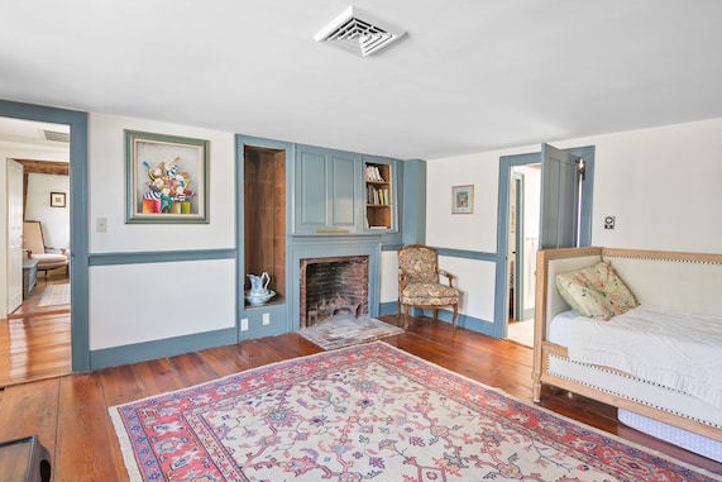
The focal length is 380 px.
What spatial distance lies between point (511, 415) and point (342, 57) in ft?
8.32

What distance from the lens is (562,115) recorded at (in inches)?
119

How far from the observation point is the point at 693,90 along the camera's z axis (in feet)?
7.95

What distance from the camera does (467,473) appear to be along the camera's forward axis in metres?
2.04

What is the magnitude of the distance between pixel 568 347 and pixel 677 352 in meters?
0.60

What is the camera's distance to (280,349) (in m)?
3.80

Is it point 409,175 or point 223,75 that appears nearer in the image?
point 223,75

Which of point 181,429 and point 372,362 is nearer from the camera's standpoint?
point 181,429

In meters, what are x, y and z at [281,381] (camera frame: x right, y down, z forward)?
(-0.65, 1.13, 3.05)

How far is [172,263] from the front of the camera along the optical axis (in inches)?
140

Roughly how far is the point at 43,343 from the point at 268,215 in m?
2.63

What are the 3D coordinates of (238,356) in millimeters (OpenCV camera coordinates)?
(-1175, 1095, 3597)

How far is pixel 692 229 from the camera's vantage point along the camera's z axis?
3.18m

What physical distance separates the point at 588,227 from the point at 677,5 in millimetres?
2588

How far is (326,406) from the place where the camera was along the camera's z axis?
8.77ft

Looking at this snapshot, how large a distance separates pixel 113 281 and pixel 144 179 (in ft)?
3.11

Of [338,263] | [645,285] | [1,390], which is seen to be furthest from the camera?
[338,263]

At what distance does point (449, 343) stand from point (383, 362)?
1.00 metres

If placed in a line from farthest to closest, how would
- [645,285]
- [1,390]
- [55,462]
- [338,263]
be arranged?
[338,263] → [645,285] → [1,390] → [55,462]

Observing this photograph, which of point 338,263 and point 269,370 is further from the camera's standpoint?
point 338,263

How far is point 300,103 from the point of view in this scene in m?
2.78

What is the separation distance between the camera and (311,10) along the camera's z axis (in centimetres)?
152

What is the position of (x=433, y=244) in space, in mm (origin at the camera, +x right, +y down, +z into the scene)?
(993, 47, 5285)
